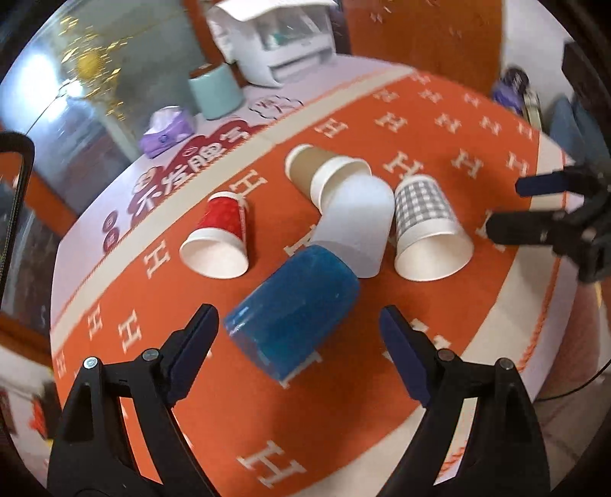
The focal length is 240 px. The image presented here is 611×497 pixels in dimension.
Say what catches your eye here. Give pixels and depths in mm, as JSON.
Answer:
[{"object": "grey checked paper cup", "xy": [428, 226], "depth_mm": 164}, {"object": "white appliance", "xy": [279, 42], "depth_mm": 421}, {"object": "brown paper cup", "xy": [321, 168], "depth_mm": 222}, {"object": "red paper cup", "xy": [222, 237], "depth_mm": 210}, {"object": "purple tissue pack", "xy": [166, 130], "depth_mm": 443}, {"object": "orange tablecloth", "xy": [115, 344], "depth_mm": 231}]

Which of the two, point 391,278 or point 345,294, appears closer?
point 345,294

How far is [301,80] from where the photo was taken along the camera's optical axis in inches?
20.76

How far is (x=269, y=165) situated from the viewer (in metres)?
0.343

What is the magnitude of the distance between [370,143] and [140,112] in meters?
0.626

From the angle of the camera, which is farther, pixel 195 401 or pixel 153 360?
pixel 195 401

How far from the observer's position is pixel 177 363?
0.226 feet

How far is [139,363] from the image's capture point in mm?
62

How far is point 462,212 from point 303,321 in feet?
0.742

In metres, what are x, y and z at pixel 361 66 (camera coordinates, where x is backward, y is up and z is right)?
(-0.531, 0.510, 0.180)

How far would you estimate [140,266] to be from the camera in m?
0.295

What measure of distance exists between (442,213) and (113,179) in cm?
79.9

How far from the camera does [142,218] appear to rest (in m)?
0.357

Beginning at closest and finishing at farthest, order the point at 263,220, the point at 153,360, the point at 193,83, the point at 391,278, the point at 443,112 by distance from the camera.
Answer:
the point at 153,360 < the point at 391,278 < the point at 263,220 < the point at 443,112 < the point at 193,83

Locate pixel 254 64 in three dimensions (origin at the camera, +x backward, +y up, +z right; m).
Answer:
(-0.465, 0.449, -0.116)

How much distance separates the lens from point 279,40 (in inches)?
16.48

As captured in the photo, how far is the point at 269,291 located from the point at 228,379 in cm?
11.0

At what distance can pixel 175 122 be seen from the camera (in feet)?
1.459
